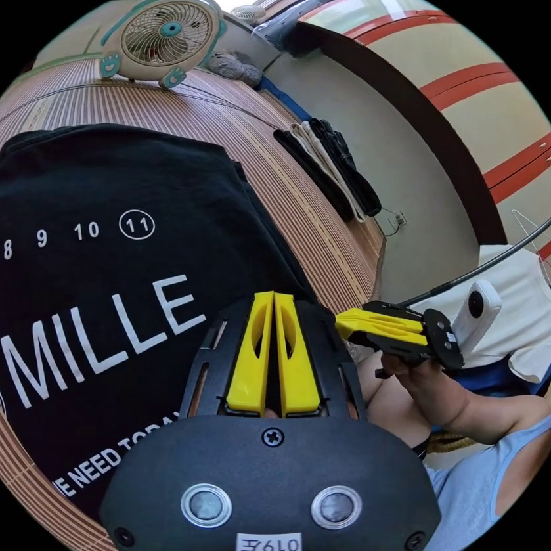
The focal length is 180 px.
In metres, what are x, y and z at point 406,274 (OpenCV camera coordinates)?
(1.200, -0.035, 1.478)

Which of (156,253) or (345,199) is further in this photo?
(345,199)

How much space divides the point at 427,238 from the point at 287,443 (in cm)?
185.4

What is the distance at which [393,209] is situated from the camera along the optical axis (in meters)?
1.36

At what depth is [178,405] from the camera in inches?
4.10

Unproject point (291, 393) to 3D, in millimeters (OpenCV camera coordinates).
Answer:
(6, 44, 61)

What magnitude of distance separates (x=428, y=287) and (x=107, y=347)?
2.03 metres

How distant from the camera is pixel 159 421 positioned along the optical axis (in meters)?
0.09

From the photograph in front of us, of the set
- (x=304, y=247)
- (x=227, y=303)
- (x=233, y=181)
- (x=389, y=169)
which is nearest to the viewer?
(x=227, y=303)

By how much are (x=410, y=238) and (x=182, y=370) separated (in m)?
1.81

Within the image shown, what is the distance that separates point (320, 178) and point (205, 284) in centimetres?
59.3

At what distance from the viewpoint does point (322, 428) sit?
0.04 metres

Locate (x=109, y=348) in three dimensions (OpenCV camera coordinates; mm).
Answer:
(-114, 47, 89)

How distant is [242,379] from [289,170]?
1.812 ft

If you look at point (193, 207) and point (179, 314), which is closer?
point (179, 314)

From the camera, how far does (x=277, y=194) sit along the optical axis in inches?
14.85

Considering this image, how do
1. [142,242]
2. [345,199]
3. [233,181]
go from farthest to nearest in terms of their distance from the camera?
[345,199] → [233,181] → [142,242]

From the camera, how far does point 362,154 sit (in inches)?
51.14

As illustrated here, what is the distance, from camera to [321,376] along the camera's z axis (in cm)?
6.7

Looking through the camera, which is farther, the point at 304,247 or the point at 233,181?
the point at 304,247

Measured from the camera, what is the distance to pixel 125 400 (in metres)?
0.08

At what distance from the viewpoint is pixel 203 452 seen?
0.04m

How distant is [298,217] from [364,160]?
1.43 meters
